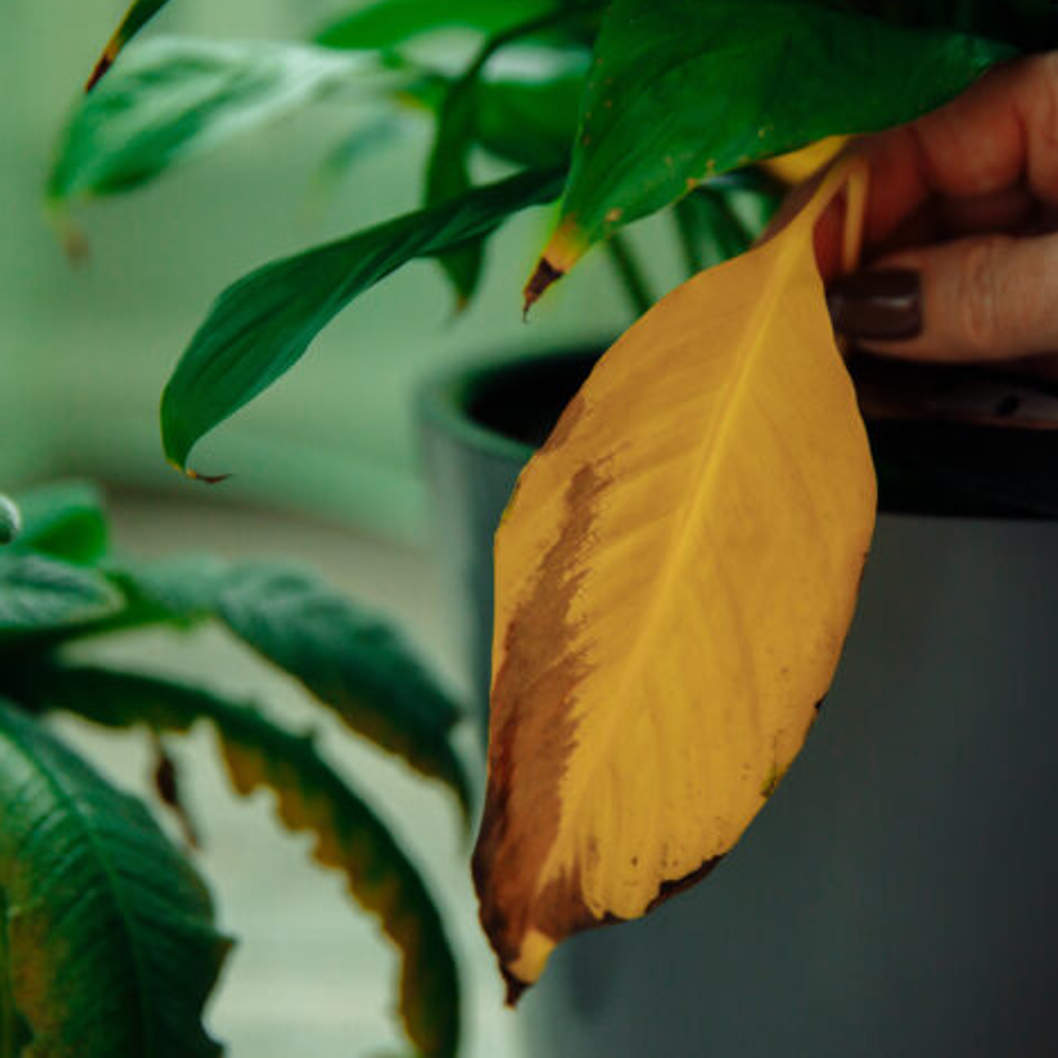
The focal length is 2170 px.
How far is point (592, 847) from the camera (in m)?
0.405
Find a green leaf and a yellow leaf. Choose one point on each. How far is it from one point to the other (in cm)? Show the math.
Green leaf: pixel (734, 91), depth ≈ 42.0 cm
Yellow leaf: pixel (671, 598), depth ≈ 41.8 cm
Offset in the image plane ≈ 9.9 cm
Depth offset = 42.0 - 41.8 = 0.2 cm
Straight-line distance = sqrt(offset in the image plane^2 + depth offset^2) = sqrt(9.9^2 + 0.2^2) = 9.9 cm
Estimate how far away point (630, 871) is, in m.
0.406
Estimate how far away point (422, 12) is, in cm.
64.8
